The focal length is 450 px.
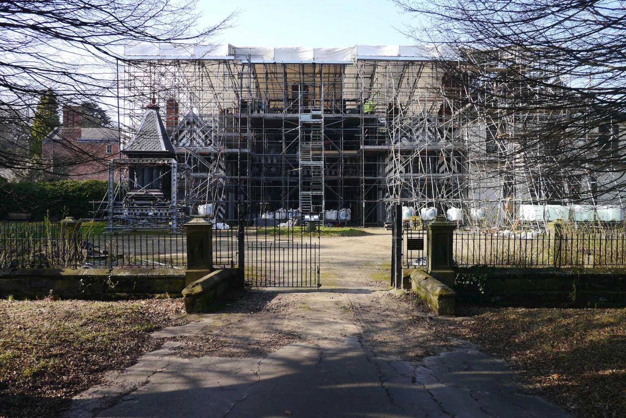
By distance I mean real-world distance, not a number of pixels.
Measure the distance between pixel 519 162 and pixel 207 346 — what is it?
5.80 m

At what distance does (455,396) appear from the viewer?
462 cm

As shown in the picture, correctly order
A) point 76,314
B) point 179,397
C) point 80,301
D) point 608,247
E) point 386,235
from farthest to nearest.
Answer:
point 386,235 > point 608,247 > point 80,301 > point 76,314 > point 179,397

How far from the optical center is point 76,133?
1345 centimetres

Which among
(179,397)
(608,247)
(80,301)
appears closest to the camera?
(179,397)

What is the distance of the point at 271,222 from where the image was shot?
32.3m

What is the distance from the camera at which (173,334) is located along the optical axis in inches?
264

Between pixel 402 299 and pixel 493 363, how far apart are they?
11.1 feet

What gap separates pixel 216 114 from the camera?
101 feet

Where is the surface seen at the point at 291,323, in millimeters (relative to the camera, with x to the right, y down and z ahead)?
(-347, 1877, 7348)

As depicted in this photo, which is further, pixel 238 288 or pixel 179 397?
pixel 238 288

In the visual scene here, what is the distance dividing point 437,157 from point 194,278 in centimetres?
2645

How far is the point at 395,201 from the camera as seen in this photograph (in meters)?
27.6

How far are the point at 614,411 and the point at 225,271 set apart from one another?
7043mm

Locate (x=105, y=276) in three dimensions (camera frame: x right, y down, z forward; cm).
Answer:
(-422, 137, 910)

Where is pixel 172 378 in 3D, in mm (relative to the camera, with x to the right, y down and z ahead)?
(-1571, 1902, 5016)

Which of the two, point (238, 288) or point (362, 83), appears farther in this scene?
point (362, 83)

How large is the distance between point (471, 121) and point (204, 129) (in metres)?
24.7

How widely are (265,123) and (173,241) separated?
16974 mm

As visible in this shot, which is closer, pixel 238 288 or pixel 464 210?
pixel 238 288

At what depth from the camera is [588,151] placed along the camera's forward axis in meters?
6.24

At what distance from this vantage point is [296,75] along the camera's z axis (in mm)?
36250

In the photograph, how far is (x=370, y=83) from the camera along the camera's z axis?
34281mm
